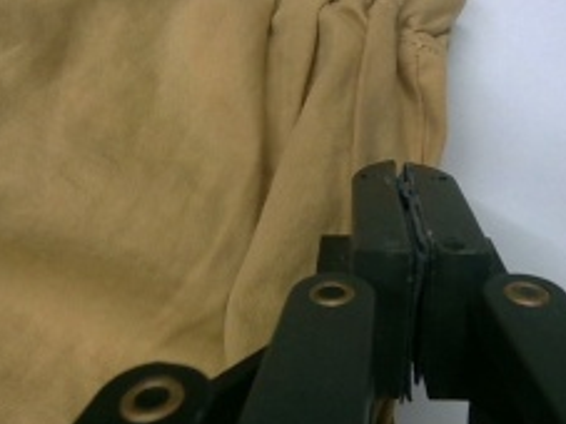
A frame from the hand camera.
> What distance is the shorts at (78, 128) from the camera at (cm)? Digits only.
12.7
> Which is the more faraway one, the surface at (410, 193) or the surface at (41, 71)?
surface at (41, 71)
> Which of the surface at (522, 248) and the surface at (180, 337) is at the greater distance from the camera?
surface at (522, 248)
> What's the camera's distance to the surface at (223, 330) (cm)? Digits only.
10.9
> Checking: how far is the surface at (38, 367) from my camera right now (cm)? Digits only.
10.4
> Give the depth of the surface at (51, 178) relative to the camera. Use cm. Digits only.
11.9
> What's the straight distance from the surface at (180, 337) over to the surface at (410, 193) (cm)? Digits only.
5.1
